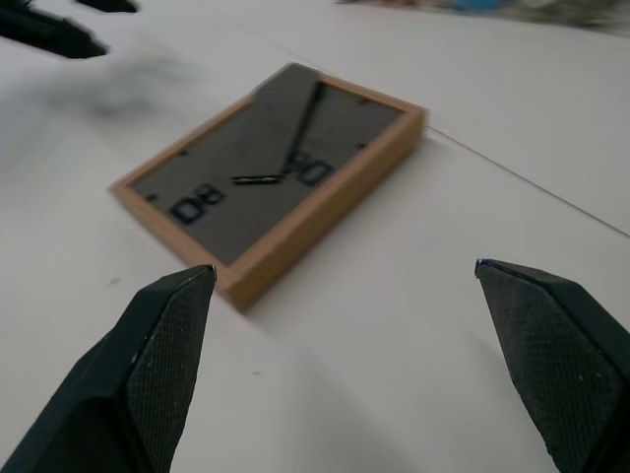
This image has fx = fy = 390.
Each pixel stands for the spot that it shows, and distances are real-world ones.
How far is the point at (229, 142) away from the point at (583, 338)? -> ~8.6 inches
Along the viewing direction, how far away is the point at (60, 104)? -> ~13.8 inches
Tell me if the point at (511, 371) is farther away than the point at (229, 142). -> No
